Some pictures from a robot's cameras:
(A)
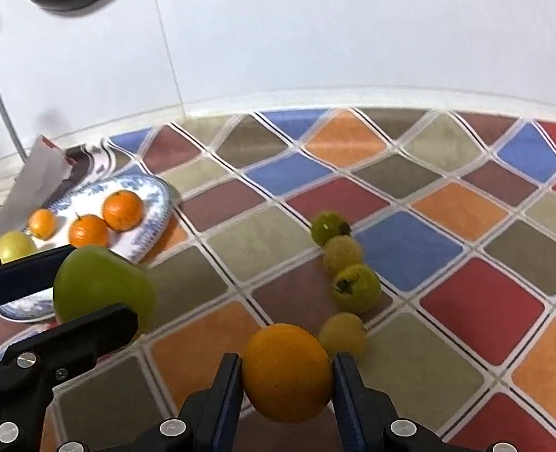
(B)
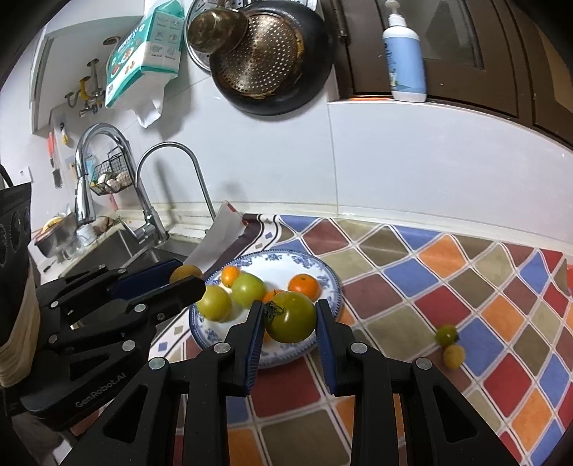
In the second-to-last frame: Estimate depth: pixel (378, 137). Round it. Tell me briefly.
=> Approximately 0.36 m.
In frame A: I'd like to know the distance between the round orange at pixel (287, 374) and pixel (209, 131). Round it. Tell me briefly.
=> Roughly 0.35 m in a straight line.
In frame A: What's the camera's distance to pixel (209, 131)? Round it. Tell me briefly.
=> Maybe 0.40 m.
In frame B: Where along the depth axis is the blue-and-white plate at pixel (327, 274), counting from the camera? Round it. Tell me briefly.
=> Maybe 0.32 m.
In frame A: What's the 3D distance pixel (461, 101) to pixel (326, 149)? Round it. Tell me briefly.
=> About 0.17 m, straight-line.
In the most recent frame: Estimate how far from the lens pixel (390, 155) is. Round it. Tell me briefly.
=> Estimated at 0.30 m.
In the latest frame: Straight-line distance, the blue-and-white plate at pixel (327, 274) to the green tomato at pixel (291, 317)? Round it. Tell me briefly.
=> About 0.22 m apart.
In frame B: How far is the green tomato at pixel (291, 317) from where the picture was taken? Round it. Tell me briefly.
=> Around 0.10 m.
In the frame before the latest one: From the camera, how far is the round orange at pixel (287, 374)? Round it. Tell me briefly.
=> 0.10 m, roughly.
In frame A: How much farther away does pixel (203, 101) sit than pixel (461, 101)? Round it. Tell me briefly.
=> 0.07 m more distance.
